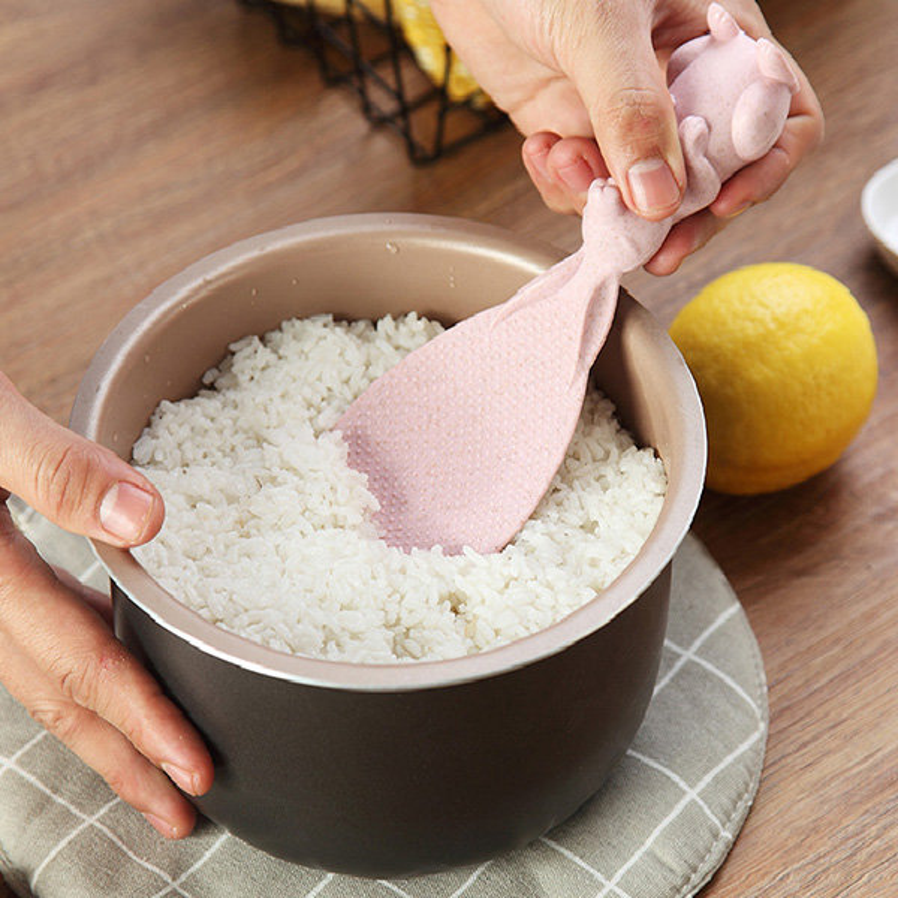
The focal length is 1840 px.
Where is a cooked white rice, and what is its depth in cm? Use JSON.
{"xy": [318, 512], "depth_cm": 54.6}
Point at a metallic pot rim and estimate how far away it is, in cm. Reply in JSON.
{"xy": [394, 671], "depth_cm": 46.2}
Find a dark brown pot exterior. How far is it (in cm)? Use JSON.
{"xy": [422, 714], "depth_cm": 47.0}
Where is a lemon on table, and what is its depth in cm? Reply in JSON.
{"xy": [776, 373], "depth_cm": 59.0}
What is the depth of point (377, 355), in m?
0.59
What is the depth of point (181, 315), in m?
0.56
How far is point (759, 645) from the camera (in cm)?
59.3
